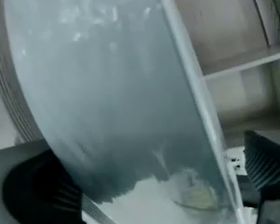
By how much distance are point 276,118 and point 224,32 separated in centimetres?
34.6

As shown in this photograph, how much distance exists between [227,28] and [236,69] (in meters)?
0.166

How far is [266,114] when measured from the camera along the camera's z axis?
38.8 centimetres

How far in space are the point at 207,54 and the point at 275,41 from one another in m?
0.226

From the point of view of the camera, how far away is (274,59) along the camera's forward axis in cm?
20.6

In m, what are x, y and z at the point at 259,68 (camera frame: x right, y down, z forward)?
(0.369, -0.116, 0.325)

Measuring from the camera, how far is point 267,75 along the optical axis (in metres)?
0.324

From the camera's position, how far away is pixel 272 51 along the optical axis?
0.738 feet

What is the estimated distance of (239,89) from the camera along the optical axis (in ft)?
1.293

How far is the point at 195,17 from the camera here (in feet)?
1.105

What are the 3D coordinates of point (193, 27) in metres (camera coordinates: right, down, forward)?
(0.163, -0.259, 0.357)

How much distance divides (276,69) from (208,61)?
215 mm

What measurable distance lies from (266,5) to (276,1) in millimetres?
33

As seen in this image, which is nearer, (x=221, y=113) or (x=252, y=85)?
(x=252, y=85)

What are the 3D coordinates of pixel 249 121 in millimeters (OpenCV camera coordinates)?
(384, 57, 420)

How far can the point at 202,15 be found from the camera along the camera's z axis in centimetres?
32.5

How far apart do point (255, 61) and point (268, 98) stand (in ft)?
0.776

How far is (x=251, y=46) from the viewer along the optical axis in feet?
1.003

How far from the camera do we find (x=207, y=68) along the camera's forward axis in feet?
1.183
